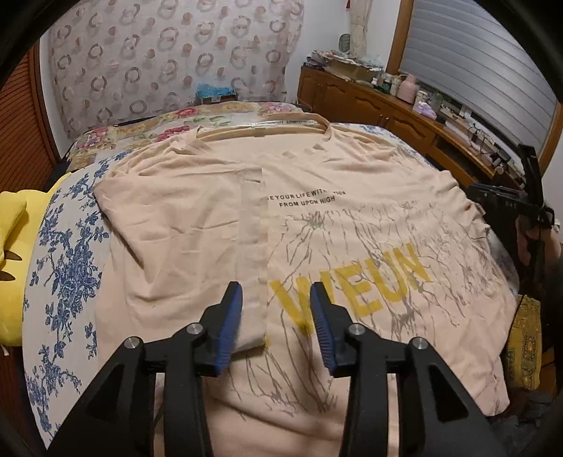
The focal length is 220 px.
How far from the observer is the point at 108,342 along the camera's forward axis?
0.107 metres

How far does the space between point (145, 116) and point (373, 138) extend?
193.5 centimetres

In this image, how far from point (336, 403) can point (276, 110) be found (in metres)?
1.418

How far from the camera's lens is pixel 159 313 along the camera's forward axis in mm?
130

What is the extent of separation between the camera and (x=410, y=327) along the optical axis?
0.460 feet

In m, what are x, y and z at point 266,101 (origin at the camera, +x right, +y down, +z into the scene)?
(-0.093, -1.313, 1.823)

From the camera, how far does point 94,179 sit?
0.215m

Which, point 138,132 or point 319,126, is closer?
point 319,126

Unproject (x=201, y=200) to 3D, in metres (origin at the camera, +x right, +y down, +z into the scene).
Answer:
(-0.073, -0.035, 0.202)

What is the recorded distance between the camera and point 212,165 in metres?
0.242

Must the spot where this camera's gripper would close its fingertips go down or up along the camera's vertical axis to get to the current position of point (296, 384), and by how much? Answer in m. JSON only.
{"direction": "down", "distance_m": 0.058}

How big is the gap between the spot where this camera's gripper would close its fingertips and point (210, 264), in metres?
0.060

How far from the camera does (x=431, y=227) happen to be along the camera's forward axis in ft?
0.718

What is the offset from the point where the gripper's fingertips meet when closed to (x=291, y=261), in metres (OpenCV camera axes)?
(0.012, -0.015, 0.042)

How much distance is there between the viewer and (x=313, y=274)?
0.546 ft

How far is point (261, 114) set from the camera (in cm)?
113.2

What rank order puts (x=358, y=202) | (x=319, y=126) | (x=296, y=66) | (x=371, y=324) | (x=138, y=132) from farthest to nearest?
(x=296, y=66), (x=138, y=132), (x=319, y=126), (x=358, y=202), (x=371, y=324)

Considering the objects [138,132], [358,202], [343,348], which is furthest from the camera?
[138,132]

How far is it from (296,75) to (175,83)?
1.178 metres

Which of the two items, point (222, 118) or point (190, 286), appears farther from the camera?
point (222, 118)

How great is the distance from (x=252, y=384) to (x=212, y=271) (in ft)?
0.284

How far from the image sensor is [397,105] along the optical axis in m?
1.063

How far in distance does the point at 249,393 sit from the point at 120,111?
212.6cm

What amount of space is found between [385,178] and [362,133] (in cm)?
12.7

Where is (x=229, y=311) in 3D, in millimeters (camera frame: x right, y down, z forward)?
(-19, 32, 86)

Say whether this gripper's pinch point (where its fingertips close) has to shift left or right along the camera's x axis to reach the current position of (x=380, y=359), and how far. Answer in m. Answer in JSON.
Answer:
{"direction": "right", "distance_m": 0.034}

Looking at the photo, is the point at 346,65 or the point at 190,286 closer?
the point at 190,286
